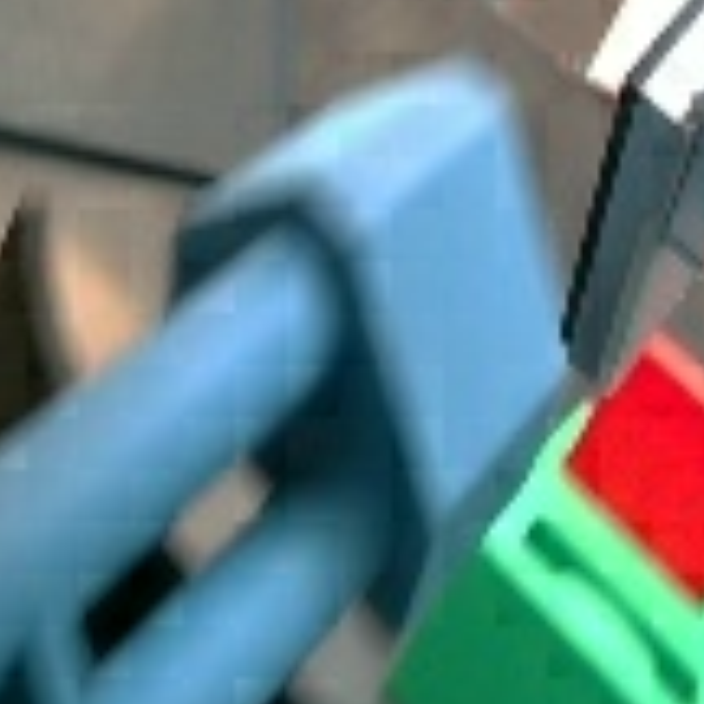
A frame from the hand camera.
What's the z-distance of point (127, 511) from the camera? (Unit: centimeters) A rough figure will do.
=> 13 centimeters
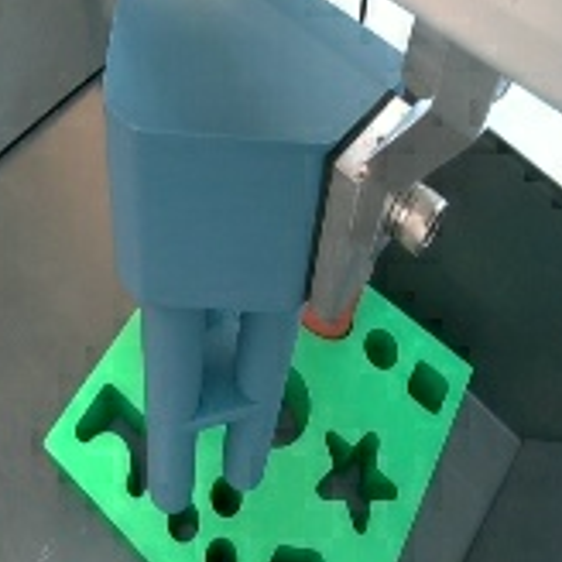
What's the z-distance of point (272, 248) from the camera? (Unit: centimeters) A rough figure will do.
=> 12 centimeters
